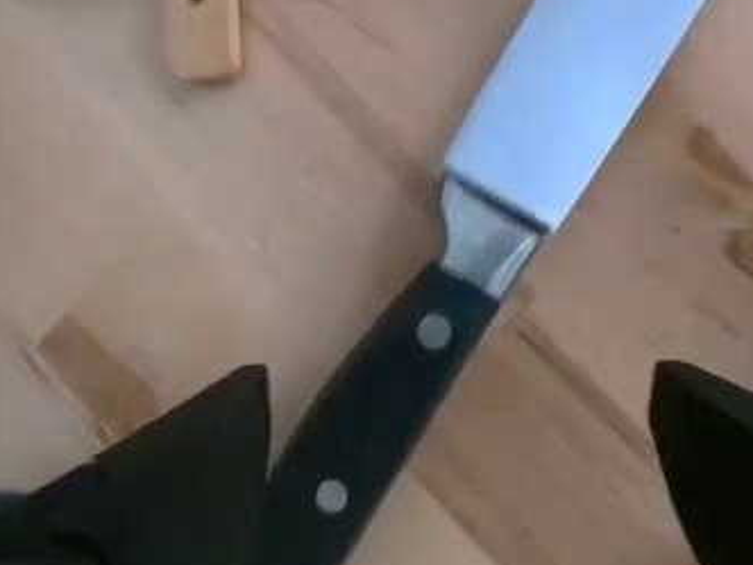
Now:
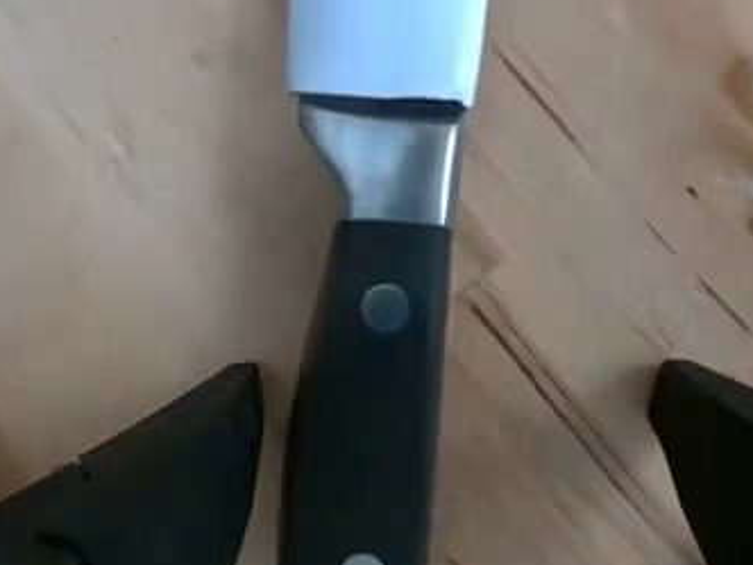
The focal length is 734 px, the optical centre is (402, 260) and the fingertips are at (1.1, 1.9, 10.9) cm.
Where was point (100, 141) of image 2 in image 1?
[243, 242]
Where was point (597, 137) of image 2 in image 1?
[600, 198]
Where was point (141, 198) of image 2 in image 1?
[273, 279]
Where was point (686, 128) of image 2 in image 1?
[664, 184]
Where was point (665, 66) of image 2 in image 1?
[642, 141]
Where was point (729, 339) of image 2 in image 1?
[718, 337]
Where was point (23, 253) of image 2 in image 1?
[192, 325]
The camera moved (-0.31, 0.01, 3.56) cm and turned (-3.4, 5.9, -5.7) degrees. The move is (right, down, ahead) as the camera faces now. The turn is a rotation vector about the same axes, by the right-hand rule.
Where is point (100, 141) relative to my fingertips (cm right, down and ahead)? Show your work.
Same point in image 1: (243, 242)
Lens distortion: small
Corrected for the turn = (243, 242) rotated by (3.4, -5.9, 5.7) degrees = (166, 177)
Shift in x = 166 - 100 = 66 px
Pixels from centre = 166 - 402 = -236 px
Depth = (focal length * move right - pixels from centre * move ahead) / shift = (734 * (-0.31) - (-236) * 3.56) / 66 = (-227.54 - (-840.16)) / 66 = 612.62 / 66 = 9.3 cm
Right of the camera = (x - centre x) * depth / focal length = (100 - 402) * 9.3 / 734 = -3.8 cm
Down from the camera = (y - centre y) * depth / focal length = (141 - 260) * 9.3 / 734 = -1.5 cm
Offset = (right, down, depth) - fingertips = (-3.8, -1.5, 9.3) - (1.1, 1.9, 10.9) = (-4.9, -3.4, -1.6) cm
Between the fingers? no
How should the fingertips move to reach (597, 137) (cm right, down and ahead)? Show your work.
Same point in image 1: (600, 198)
Lens distortion: small
Corrected for the turn = (600, 198) rotated by (3.4, -5.9, 5.7) degrees = (529, 172)
Shift in x = 529 - 597 = -68 px
Pixels from centre = 529 - 402 = 127 px
Depth = (focal length * move right - pixels from centre * move ahead) / shift = (734 * (-0.31) - 127 * 3.56) / (-68) = (-227.54 - 452.12) / (-68) = -679.66 / (-68) = 10.0 cm
Right of the camera = (x - centre x) * depth / focal length = (597 - 402) * 10.0 / 734 = 2.7 cm
Down from the camera = (y - centre y) * depth / focal length = (137 - 260) * 10.0 / 734 = -1.7 cm
Offset = (right, down, depth) - fingertips = (2.7, -1.7, 10.0) - (1.1, 1.9, 10.9) = (1.6, -3.6, -0.9) cm
Between the fingers? no
